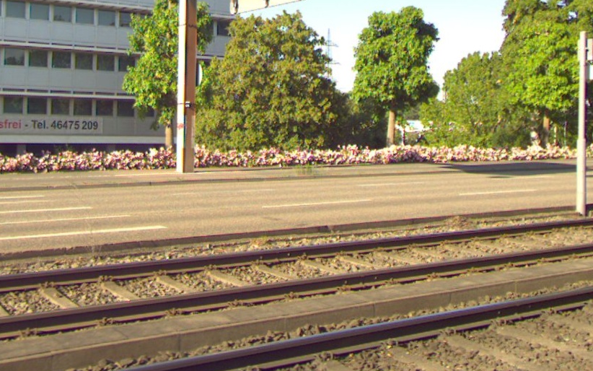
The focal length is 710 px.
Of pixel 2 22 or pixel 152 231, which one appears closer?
pixel 152 231

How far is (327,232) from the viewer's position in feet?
35.7

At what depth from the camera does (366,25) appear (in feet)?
105

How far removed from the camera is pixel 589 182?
2069cm

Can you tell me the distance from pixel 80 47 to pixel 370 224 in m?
45.3

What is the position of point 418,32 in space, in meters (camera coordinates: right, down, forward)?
(5.25, -6.46, 31.93)

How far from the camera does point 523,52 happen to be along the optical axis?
129ft

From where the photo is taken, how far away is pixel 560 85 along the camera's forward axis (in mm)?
38469

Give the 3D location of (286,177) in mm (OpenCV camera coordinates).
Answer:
(-371, -237, 21305)

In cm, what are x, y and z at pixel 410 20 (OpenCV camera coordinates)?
(486, -693, 3163)

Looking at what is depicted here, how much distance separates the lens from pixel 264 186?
17.8 meters

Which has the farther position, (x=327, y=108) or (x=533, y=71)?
(x=327, y=108)

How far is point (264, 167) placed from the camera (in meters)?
23.4

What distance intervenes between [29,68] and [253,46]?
16.6 m

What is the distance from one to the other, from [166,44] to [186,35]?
3.28 metres

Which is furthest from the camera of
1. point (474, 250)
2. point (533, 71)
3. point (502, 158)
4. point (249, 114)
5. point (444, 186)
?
point (249, 114)

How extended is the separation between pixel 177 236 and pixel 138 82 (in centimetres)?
1628

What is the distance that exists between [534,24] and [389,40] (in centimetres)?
1129

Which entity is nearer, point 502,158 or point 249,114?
point 502,158

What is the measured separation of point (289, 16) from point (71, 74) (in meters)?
18.3

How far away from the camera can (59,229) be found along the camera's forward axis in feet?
34.4

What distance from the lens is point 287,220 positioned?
12.0 m

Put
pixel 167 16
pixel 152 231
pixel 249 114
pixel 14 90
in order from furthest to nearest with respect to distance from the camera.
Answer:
pixel 14 90
pixel 249 114
pixel 167 16
pixel 152 231
